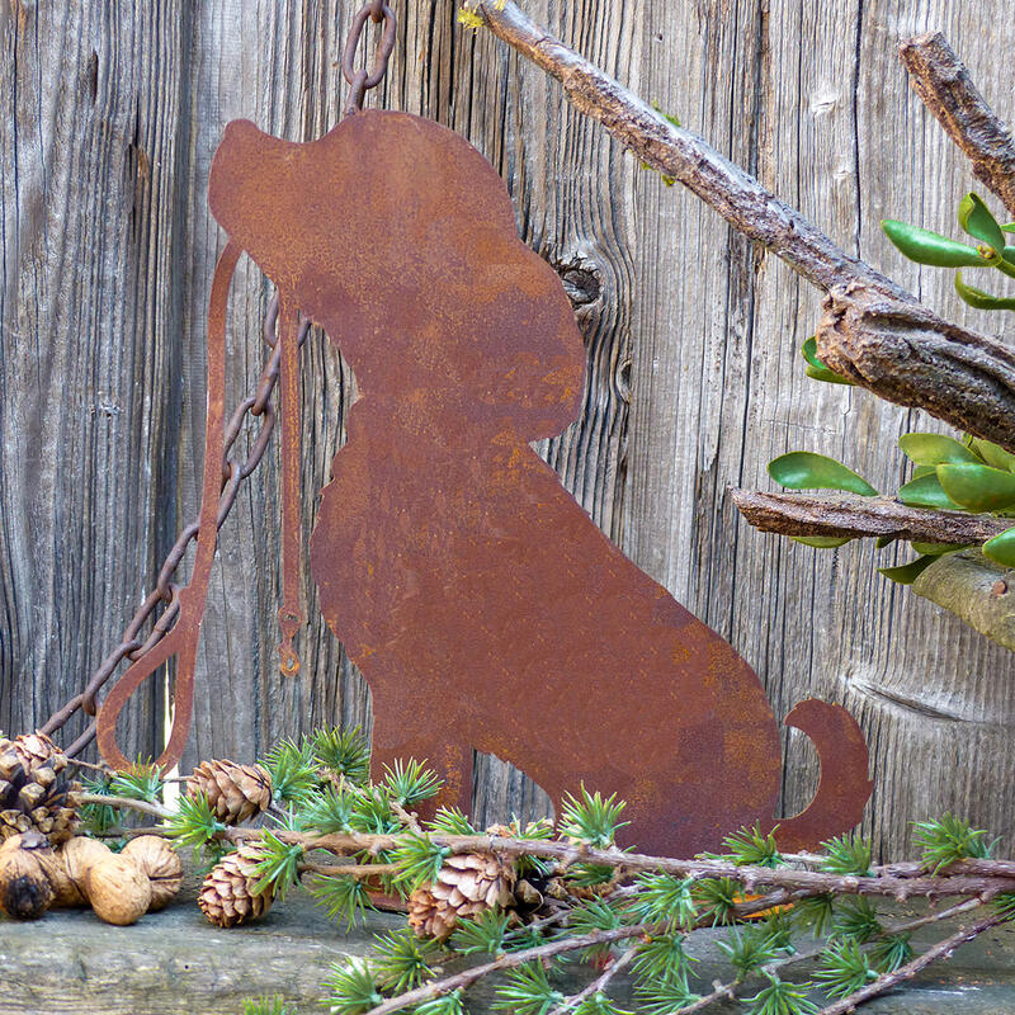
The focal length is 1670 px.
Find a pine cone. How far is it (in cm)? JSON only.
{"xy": [461, 893], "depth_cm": 67.2}
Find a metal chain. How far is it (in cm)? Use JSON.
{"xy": [189, 533], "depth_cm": 82.8}
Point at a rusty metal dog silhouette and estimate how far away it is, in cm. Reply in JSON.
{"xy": [489, 508], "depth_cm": 76.6}
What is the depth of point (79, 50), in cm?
89.0
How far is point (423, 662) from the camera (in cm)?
76.4
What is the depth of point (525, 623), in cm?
76.3
